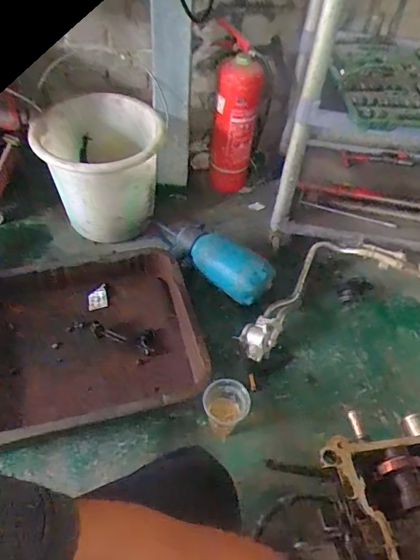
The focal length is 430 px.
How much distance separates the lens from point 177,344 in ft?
3.208

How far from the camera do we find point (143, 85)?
107.6 centimetres

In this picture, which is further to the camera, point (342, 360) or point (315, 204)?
point (315, 204)

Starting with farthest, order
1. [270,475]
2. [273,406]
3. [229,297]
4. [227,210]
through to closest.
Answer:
[227,210], [229,297], [273,406], [270,475]

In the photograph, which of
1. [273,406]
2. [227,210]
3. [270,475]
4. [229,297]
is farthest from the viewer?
[227,210]

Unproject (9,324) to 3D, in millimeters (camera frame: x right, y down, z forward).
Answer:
(-461, 101, 993)

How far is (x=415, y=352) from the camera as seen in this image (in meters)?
1.076

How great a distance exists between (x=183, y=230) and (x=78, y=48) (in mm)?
508

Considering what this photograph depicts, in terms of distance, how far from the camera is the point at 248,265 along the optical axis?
3.468ft

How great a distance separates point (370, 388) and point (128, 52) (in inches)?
37.94

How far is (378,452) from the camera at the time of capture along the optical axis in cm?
40.2

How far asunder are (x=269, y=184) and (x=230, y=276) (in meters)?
0.485

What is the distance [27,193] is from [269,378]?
0.916 metres

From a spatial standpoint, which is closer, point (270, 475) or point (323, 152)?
point (270, 475)

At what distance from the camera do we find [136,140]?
1.133 meters

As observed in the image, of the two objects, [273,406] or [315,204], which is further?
[315,204]

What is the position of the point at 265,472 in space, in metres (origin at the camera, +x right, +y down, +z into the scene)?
(0.111, 0.383, 0.863)

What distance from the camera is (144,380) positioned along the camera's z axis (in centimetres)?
98.0

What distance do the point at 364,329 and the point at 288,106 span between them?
0.753 metres

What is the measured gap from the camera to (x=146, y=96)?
1.110 metres

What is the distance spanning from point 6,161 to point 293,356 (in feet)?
3.229

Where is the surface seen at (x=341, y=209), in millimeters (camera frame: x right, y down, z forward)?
(360, -193, 1181)

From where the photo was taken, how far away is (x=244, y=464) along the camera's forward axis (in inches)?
34.32
